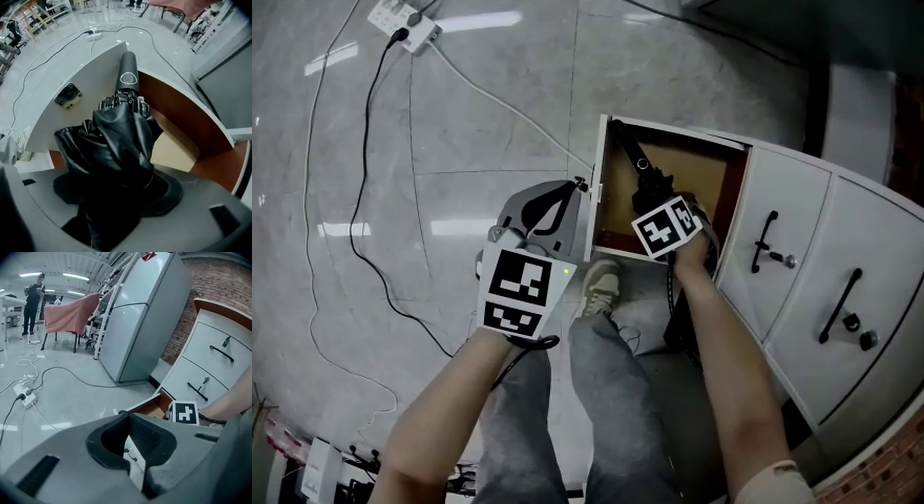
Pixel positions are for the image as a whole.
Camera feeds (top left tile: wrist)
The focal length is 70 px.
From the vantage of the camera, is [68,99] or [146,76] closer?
[68,99]

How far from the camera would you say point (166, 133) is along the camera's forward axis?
19.2cm

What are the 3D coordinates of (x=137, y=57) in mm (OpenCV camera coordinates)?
(66, -340, 295)

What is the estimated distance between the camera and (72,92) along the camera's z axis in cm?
9.8

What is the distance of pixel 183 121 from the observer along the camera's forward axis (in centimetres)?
15.6

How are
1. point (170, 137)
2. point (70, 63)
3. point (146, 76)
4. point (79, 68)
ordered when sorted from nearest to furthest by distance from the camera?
point (79, 68) → point (146, 76) → point (170, 137) → point (70, 63)

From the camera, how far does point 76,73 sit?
88mm

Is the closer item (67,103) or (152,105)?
(67,103)

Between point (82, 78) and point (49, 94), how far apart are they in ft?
1.148

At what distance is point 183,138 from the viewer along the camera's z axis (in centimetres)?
18.1

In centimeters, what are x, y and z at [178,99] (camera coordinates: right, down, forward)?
(10.1, -5.0, 12.5)

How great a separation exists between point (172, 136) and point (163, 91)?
11.8 centimetres

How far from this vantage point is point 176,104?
0.461ft

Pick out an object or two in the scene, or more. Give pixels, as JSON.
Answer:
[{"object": "black folded fabric umbrella", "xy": [123, 132]}]

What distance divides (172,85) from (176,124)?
0.113 m

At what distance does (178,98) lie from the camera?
12.4cm

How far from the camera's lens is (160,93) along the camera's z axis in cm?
15.1

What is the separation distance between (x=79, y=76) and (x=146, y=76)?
12.8 centimetres
